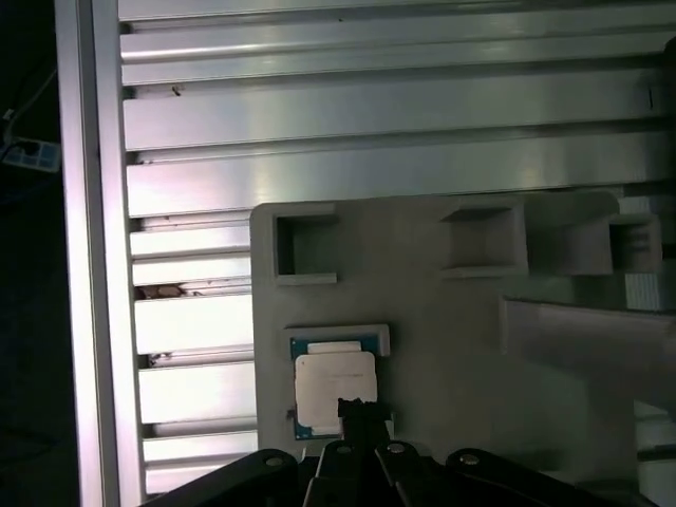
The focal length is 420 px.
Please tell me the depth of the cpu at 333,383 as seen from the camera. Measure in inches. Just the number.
8.7

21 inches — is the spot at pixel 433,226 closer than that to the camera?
Yes

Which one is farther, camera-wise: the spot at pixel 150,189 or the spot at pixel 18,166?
spot at pixel 18,166

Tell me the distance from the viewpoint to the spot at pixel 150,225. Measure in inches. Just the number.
9.7

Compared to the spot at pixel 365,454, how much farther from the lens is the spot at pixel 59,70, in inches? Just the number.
5.1

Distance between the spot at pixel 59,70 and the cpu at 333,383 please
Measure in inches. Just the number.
9.6

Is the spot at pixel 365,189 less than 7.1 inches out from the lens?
No

